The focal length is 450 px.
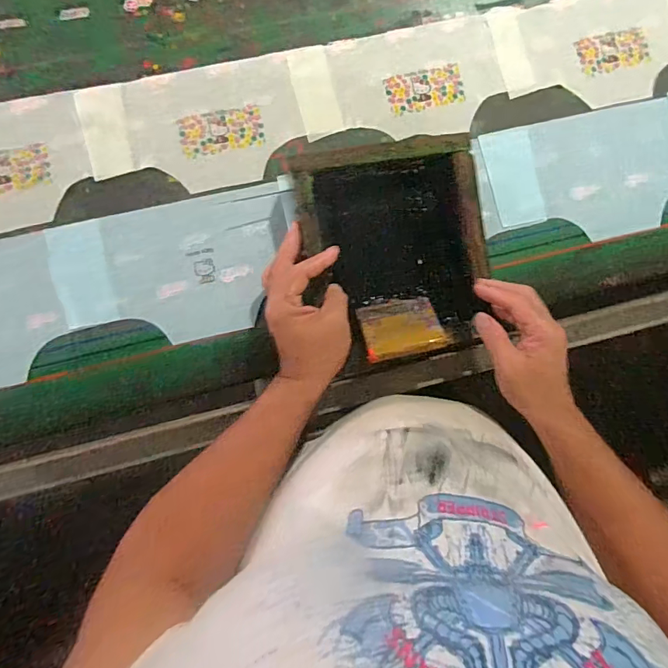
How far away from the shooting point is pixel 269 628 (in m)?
0.286

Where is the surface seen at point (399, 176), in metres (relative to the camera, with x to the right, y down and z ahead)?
(0.078, -0.186, 0.504)

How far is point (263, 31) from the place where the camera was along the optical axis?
0.540 m

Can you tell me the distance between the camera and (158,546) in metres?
0.424

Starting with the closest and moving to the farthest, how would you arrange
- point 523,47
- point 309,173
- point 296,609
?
point 296,609 → point 309,173 → point 523,47

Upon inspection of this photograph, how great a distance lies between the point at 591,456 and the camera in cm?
42.3

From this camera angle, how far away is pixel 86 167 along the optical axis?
55.4 cm

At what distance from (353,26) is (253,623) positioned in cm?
61.9

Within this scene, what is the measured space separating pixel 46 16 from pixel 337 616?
70.5 cm

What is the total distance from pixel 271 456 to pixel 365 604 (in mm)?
186

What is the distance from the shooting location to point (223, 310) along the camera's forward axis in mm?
559

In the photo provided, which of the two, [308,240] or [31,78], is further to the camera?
[31,78]

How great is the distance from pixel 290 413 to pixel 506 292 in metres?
0.250

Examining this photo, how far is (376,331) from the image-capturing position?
0.502 m

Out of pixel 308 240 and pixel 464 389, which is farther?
pixel 464 389

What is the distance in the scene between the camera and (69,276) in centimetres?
55.7

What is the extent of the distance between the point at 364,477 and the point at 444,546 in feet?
0.264

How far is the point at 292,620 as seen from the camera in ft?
0.936

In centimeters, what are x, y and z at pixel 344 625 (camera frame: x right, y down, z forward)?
(0.8, 16.3, 27.6)

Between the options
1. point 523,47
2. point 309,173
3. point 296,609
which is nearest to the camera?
point 296,609

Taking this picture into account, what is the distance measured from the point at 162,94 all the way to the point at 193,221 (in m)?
0.165

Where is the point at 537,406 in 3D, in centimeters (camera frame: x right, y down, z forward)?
(20.1, 6.8, 43.4)
